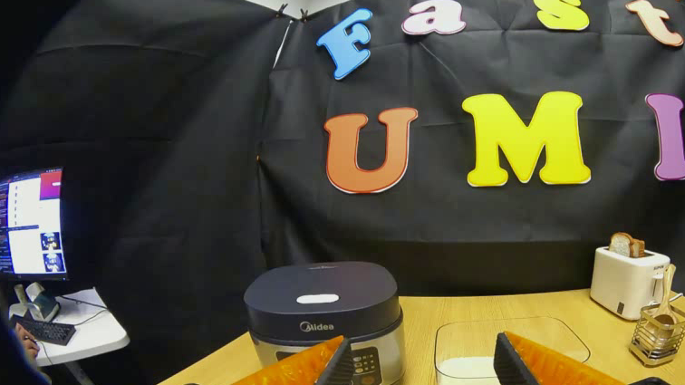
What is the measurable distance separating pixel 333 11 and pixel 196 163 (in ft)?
2.852

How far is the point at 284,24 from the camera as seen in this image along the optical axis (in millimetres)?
1101

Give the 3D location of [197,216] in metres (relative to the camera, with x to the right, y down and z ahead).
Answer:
(-0.504, 0.074, 0.890)

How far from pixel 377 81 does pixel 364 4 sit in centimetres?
47.2

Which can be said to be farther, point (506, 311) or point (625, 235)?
point (506, 311)

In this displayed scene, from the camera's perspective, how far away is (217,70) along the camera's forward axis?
931mm

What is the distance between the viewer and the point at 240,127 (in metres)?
1.007

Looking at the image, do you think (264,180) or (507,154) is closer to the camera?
(507,154)

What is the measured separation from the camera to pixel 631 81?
401mm

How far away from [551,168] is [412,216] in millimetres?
391

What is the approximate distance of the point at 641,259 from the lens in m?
0.297

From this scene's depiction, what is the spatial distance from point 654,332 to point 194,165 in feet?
4.003

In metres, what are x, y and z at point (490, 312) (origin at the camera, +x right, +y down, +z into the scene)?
(0.320, 0.308, 0.529)

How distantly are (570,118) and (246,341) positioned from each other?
943 millimetres

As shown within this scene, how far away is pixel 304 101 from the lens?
1007mm

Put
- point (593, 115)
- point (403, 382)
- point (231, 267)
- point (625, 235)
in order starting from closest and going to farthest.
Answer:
point (403, 382) < point (625, 235) < point (593, 115) < point (231, 267)

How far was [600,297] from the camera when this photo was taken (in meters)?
0.392

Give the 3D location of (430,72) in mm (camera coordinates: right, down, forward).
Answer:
(237, -419, 768)

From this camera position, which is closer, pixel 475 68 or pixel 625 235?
pixel 625 235

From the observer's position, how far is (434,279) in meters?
0.717

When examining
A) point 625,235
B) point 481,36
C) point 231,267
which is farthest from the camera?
point 231,267

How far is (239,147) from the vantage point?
3.286 ft

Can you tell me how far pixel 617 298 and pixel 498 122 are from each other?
555mm
